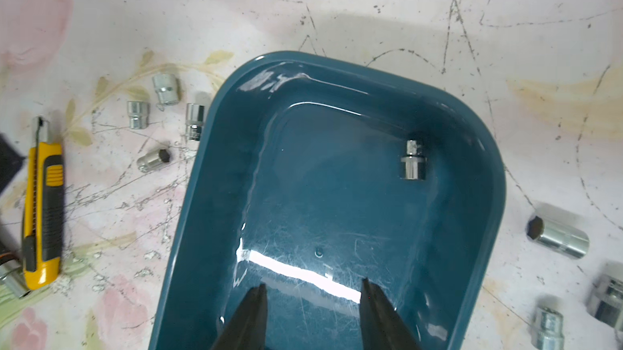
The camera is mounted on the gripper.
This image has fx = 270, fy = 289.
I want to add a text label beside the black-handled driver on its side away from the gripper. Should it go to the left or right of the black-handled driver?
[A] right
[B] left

[B] left

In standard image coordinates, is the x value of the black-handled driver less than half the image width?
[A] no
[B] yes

[B] yes

